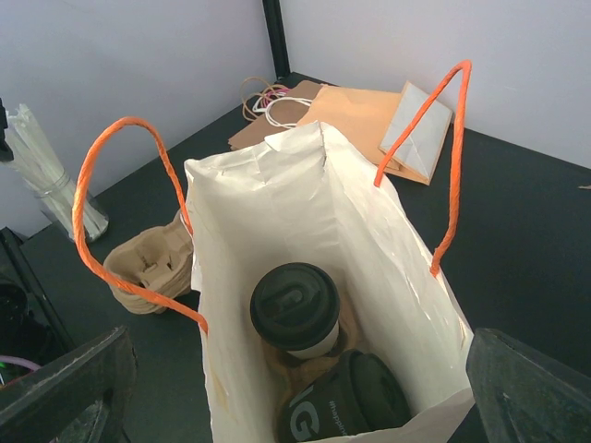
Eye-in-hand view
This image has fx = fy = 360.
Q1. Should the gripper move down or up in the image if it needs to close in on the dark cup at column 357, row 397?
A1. down

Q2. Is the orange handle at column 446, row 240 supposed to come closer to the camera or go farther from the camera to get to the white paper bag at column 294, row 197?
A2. farther

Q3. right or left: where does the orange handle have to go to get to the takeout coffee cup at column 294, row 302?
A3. left

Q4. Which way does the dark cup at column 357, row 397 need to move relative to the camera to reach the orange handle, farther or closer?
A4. closer

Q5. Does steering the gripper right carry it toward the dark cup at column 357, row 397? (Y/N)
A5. Y

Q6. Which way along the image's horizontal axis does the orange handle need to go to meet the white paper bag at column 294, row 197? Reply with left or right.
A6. left

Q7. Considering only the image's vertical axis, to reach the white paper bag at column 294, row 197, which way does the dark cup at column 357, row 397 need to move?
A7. up

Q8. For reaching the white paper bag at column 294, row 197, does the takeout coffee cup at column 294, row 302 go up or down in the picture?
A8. up

